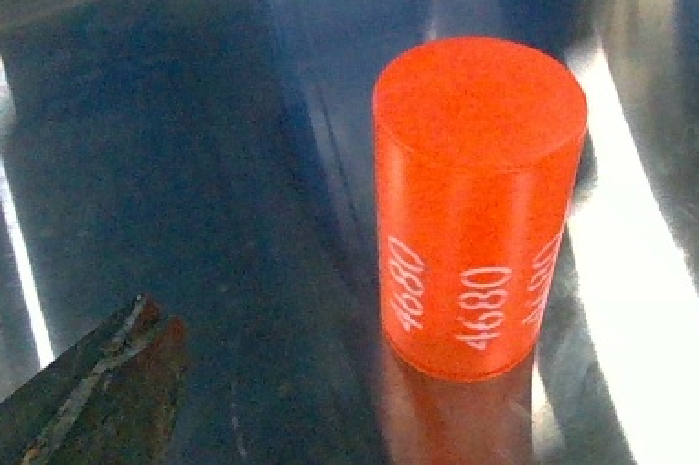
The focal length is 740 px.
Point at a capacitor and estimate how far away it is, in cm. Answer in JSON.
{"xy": [478, 204], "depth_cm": 15.3}
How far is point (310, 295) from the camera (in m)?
0.226
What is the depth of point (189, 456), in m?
0.186
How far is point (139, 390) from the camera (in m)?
0.086
